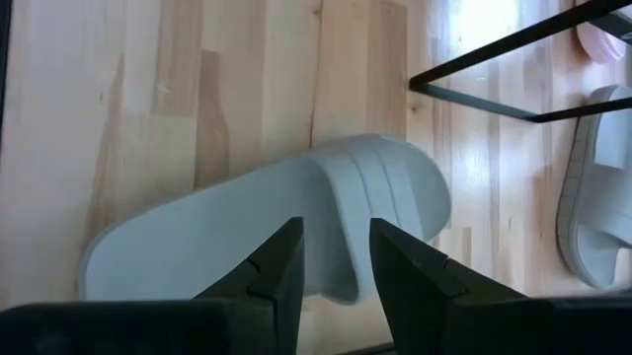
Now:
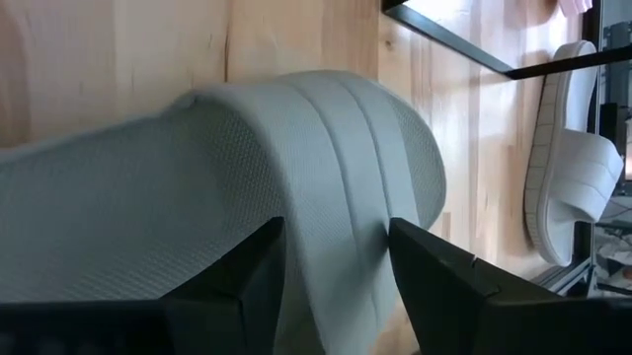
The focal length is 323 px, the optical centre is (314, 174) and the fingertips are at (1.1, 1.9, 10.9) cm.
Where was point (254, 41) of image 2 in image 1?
[326, 119]
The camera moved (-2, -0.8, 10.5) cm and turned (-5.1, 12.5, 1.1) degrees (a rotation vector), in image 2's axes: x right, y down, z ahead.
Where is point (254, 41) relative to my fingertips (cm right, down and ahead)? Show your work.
Match in image 1: (326, 119)
Lens distortion: small
Without the rotation = (326, 119) rotated by (5.1, -12.5, -1.1) degrees = (253, 88)
Shift in y = 88 - 41 = 47 px
Pixels from centre = 88 - 174 = -86 px
Depth = (focal length · move down - pixels from centre · move ahead) / shift = (323 · (-0.8) - (-86) · 10.5) / 47 = (-258.4 - (-903)) / 47 = 644.6 / 47 = 13.7 cm
Right of the camera = (x - centre x) · depth / focal length = (254 - 314) · 13.7 / 323 = -2.5 cm
Down from the camera = (y - centre y) · depth / focal length = (41 - 174) · 13.7 / 323 = -5.6 cm
From the fingertips = (right, down, depth) - fingertips = (-2.5, -5.6, 13.7) - (1.1, 1.9, 10.9) = (-3.6, -7.5, 2.8) cm
Between the fingers? no
